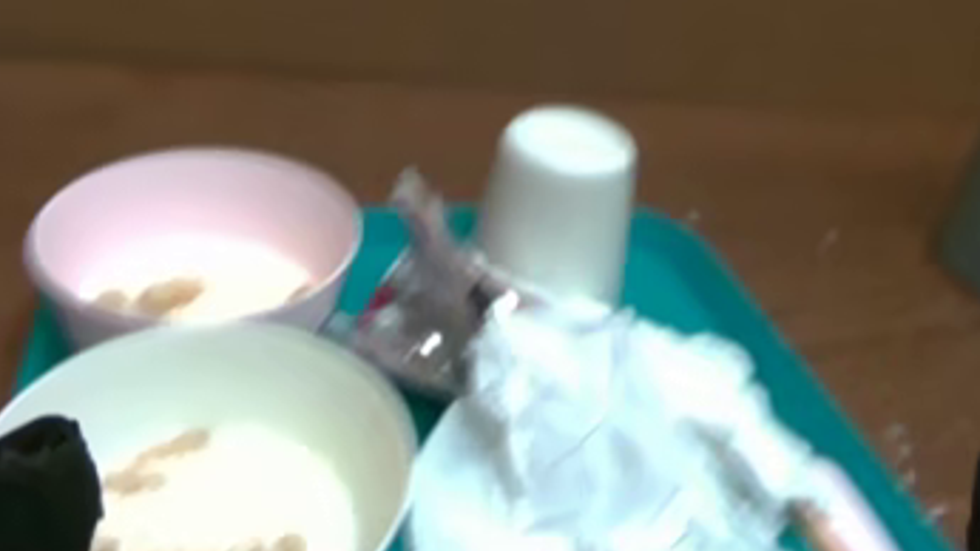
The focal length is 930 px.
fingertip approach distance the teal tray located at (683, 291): 12 inches
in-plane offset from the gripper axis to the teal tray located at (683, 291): Right: 3 inches, down: 8 inches
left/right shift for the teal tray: Right: 3 inches
